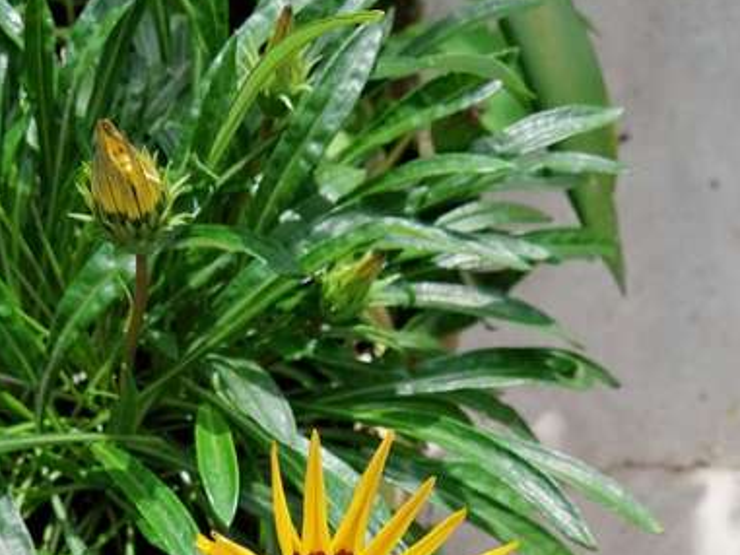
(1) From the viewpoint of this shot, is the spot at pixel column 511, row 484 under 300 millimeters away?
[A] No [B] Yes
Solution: [A] No
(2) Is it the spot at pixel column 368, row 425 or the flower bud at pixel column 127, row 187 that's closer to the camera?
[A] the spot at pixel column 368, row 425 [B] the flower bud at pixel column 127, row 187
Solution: [B] the flower bud at pixel column 127, row 187
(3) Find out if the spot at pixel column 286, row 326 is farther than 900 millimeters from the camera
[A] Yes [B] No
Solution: [B] No
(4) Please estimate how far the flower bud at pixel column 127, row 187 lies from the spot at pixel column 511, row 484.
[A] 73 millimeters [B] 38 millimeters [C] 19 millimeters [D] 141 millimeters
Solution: [D] 141 millimeters
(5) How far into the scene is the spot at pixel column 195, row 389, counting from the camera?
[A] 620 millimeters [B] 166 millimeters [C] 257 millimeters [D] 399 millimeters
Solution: [A] 620 millimeters
